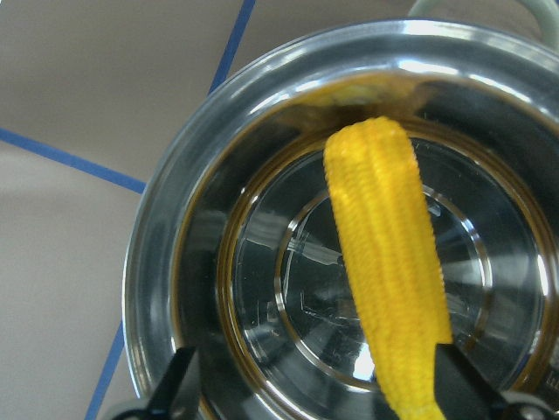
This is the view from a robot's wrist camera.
Ranking the spot at (418, 262) and the spot at (465, 395) by depth, the farther comes out as the spot at (418, 262).
Ranking the spot at (421, 193) and the spot at (249, 217) by depth, the farther comes out as the spot at (249, 217).
Ranking the spot at (474, 129) and the spot at (127, 33) by depth, the farther comes out as the spot at (127, 33).
The distance between the lens and the spot at (284, 78) is 7.5 inches.
The distance from the spot at (127, 33) to the spot at (421, 193) is 11.4 inches.
